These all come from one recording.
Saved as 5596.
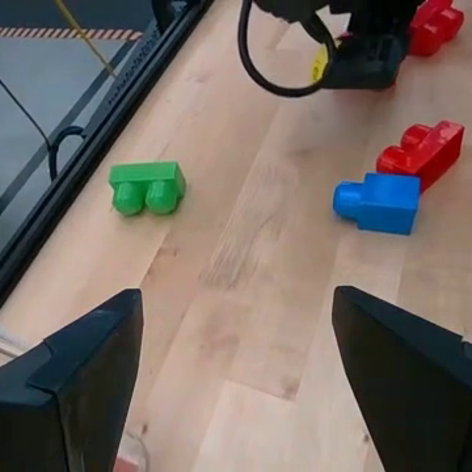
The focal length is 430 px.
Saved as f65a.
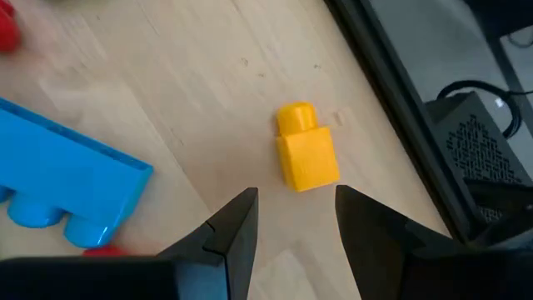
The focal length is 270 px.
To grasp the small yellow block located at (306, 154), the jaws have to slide right.
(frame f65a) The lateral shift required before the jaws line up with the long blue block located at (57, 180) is thirteen centimetres left.
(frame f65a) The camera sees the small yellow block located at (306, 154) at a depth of eighteen centimetres.
